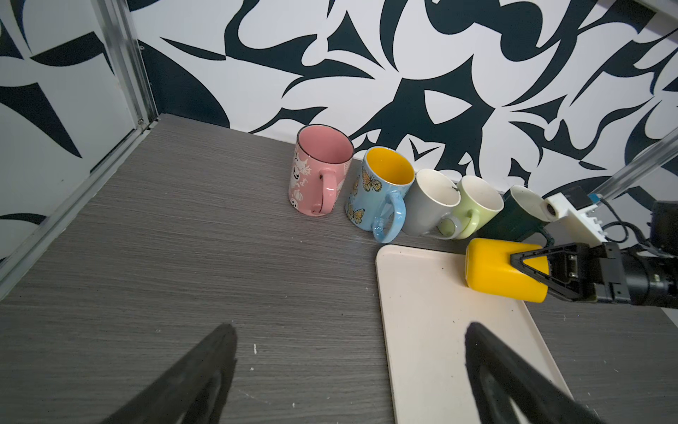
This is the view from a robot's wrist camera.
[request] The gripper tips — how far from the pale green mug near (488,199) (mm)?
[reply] Approximately 443 millimetres
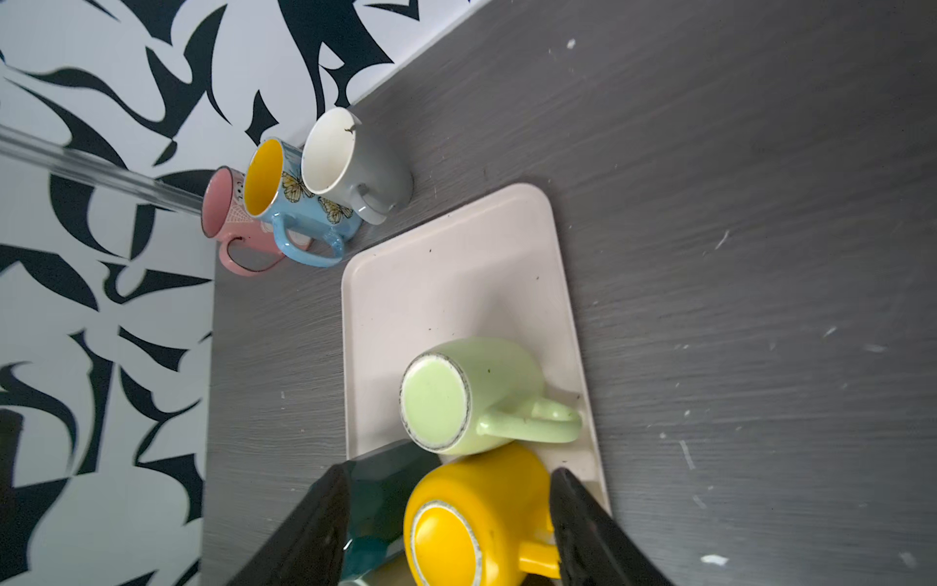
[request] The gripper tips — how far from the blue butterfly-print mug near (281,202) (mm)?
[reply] Approximately 335 millimetres
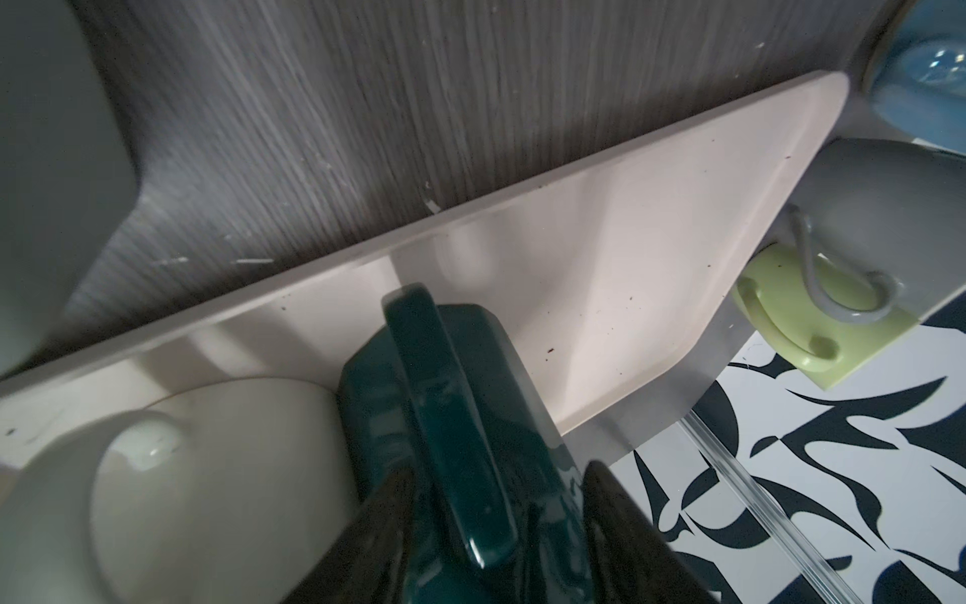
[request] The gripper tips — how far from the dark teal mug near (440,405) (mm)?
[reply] Approximately 25 millimetres
